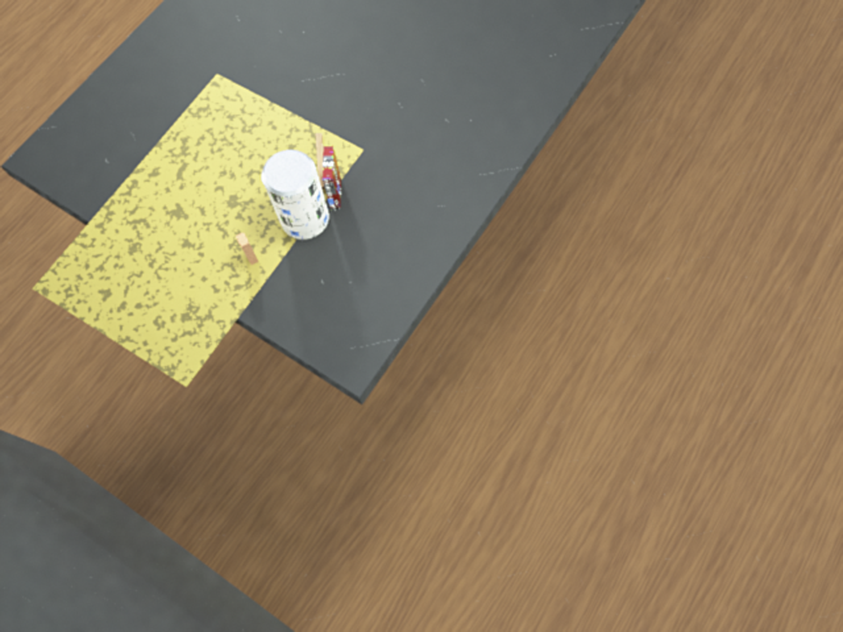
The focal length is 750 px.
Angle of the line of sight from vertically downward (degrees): 21
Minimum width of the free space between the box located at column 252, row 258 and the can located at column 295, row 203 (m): 0.050
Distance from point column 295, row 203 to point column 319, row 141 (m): 0.179
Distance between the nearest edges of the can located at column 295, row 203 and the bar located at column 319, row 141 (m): 0.017
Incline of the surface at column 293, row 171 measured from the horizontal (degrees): 0
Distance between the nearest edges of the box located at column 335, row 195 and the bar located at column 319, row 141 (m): 0.008
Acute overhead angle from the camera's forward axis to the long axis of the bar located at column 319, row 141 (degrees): 2
